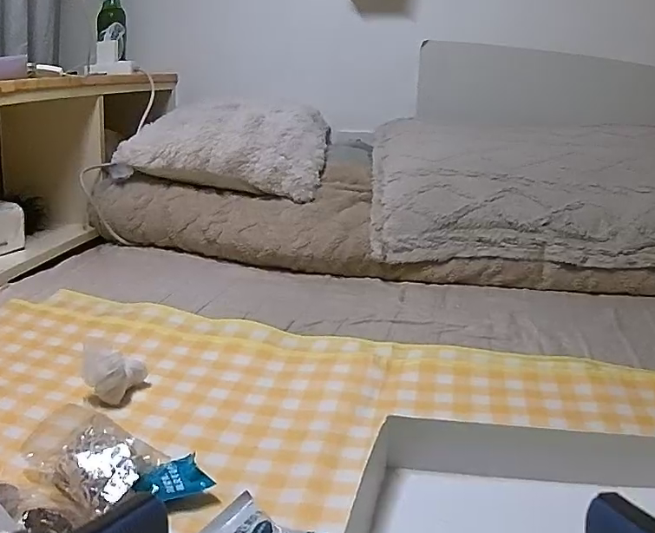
The surface at (327, 187) — depth?
119.3 centimeters from the camera.
What's the camera's distance to the surface at (421, 213)?
Its depth is about 108.0 centimeters.
distance camera the surface at (574, 167)
Its depth is about 112.8 centimeters.
